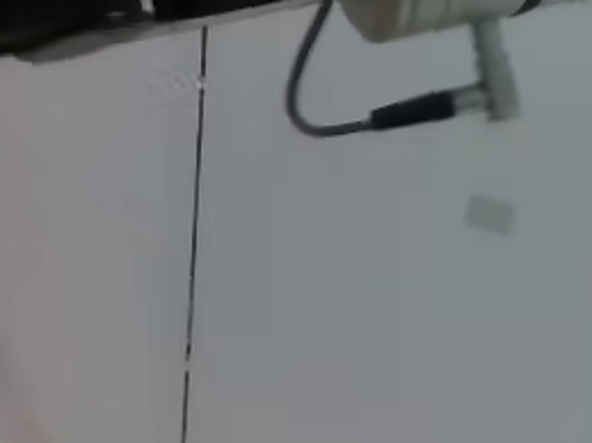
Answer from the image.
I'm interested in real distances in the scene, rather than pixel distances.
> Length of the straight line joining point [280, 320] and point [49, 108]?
approximately 217 mm
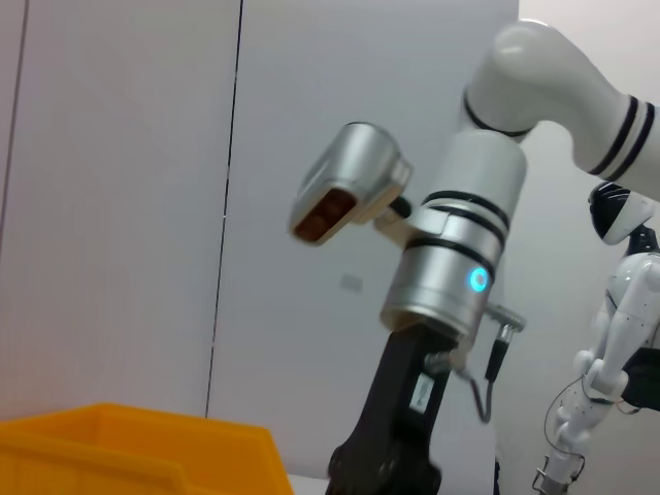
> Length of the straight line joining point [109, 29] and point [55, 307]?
approximately 287 mm
